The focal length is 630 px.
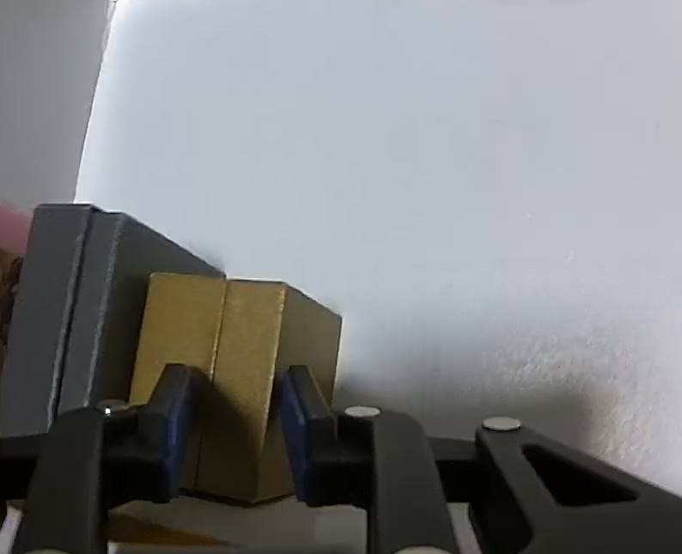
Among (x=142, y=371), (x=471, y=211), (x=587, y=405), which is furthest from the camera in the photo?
(x=471, y=211)

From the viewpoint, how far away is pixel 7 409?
0.153 m

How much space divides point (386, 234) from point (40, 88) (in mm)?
155

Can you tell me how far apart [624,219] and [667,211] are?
1.7cm

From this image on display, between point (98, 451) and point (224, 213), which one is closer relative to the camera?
point (98, 451)

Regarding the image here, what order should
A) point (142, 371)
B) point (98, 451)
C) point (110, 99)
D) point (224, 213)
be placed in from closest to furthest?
point (98, 451) < point (142, 371) < point (224, 213) < point (110, 99)

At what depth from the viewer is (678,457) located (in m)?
0.187

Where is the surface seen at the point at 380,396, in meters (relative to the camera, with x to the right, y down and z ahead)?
(0.014, 0.041, 0.218)

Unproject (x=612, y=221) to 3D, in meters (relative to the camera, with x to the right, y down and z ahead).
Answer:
(0.095, -0.018, 0.208)

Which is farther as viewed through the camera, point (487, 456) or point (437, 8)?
point (437, 8)

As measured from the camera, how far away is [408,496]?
2.97 inches

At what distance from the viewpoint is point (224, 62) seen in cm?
26.4

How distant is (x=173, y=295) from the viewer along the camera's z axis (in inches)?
6.24

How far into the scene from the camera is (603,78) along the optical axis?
0.218 m

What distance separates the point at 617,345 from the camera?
0.654 ft

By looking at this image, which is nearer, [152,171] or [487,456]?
[487,456]

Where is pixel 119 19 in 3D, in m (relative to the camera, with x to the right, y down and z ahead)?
(-0.106, -0.127, 0.285)

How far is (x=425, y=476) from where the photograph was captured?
0.081 metres

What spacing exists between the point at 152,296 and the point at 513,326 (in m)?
0.118

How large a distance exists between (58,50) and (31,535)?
0.247 m

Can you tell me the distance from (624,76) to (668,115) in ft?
0.074

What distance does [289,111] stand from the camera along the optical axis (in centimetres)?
25.0

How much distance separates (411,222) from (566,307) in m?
0.063
